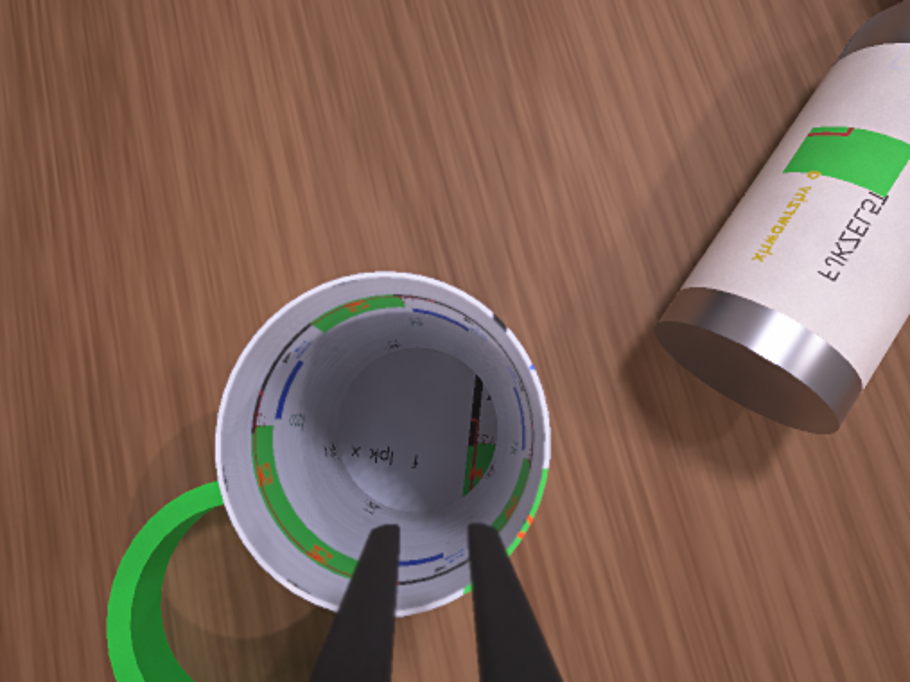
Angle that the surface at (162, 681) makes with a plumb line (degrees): 0
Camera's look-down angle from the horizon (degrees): 83
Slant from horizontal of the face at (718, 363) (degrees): 90
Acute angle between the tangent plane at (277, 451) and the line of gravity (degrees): 1
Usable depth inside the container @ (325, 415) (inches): 4.8
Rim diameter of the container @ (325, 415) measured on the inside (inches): 2.8
